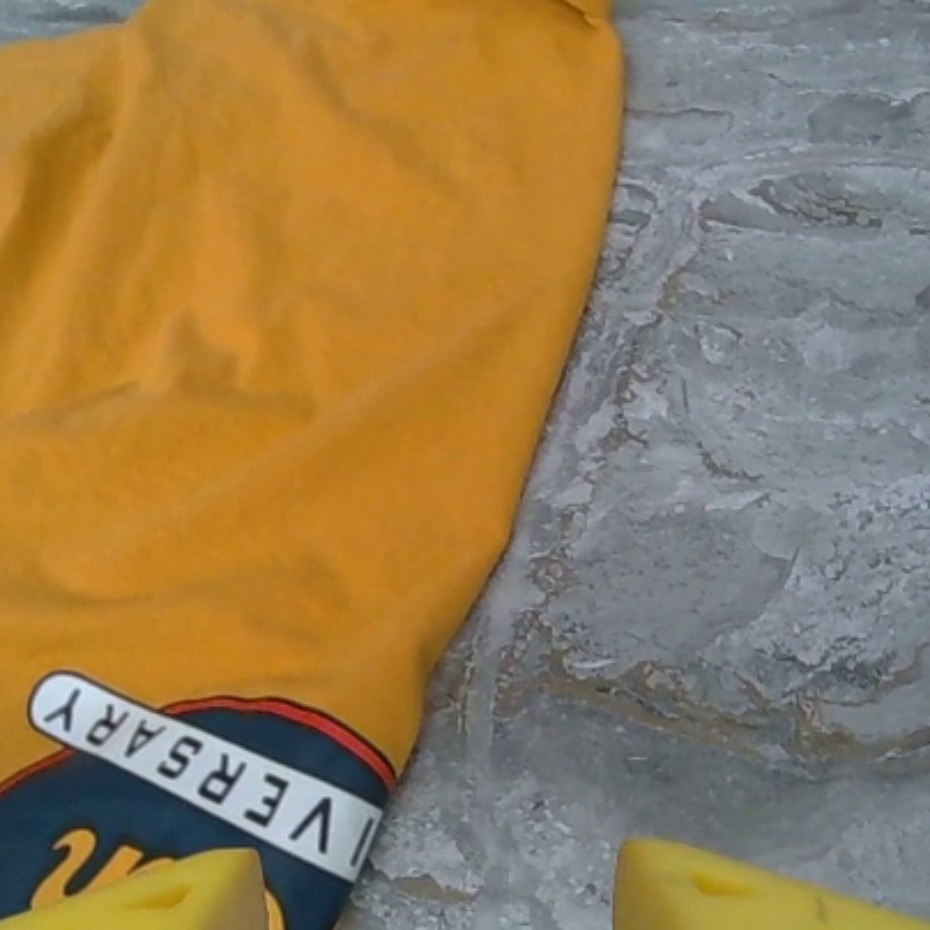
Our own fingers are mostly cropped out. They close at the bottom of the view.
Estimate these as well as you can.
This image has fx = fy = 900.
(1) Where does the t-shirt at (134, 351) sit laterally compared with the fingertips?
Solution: The lateral move that lines the hand up with the t-shirt is 10.1 centimetres to the left.
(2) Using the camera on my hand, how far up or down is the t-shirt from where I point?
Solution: For the arm to point straight at the t-shirt, its up/down shift in the gripper's own frame is 0.3 centimetres up.
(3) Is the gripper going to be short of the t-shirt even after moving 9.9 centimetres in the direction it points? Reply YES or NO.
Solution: YES
